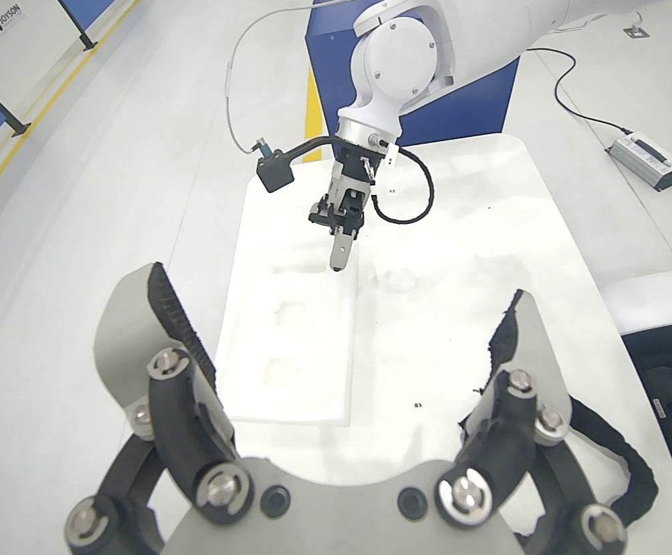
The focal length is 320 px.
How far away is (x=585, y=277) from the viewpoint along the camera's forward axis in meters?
0.471

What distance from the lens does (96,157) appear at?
2.108 m

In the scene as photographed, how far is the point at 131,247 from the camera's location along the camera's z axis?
5.260 ft

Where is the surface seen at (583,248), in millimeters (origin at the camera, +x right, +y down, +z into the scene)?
(922, -108, 1145)

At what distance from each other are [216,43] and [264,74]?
2.805 ft

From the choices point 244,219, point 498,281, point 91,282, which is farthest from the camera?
point 91,282

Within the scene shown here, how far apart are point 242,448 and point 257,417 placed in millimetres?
60

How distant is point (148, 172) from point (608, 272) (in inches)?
90.60

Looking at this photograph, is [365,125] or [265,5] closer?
[365,125]

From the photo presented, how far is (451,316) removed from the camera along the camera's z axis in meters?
0.484

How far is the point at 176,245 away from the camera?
5.066 feet

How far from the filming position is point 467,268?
52.0cm

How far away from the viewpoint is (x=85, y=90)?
8.937 ft

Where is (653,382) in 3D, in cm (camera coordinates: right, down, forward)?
(71.3, 23.7, 66.2)

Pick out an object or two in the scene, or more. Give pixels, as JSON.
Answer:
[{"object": "blue cabinet", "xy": [342, 58]}]

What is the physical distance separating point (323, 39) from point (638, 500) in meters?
0.820

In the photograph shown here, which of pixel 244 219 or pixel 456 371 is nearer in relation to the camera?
pixel 456 371

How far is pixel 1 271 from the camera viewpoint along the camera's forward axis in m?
1.732
